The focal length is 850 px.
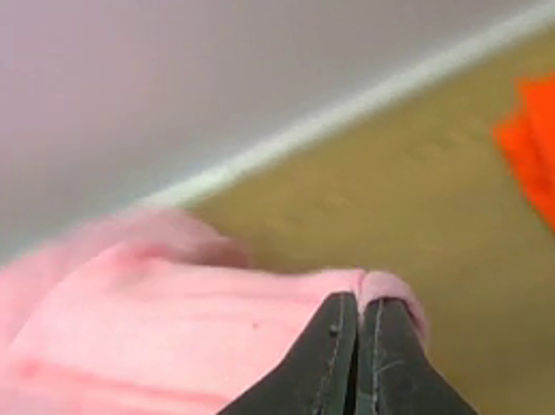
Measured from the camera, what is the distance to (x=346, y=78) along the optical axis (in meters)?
0.686

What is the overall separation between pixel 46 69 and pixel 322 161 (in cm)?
22.1

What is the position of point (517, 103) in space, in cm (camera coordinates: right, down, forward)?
(18.2, -7.9, 62.5)

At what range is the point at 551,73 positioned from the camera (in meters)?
0.622

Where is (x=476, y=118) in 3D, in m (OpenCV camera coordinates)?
(0.153, -0.068, 0.638)

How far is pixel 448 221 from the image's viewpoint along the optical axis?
0.613 metres

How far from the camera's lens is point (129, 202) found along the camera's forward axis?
2.548ft

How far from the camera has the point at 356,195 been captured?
0.667 meters

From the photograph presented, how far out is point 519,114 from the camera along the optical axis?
0.588 meters

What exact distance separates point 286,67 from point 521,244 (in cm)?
23.1

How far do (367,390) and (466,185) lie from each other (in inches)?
21.23

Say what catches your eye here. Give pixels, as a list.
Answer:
- pink t-shirt (112, 358)

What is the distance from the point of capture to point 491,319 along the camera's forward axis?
22.14 inches

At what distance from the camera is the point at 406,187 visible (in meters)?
0.646
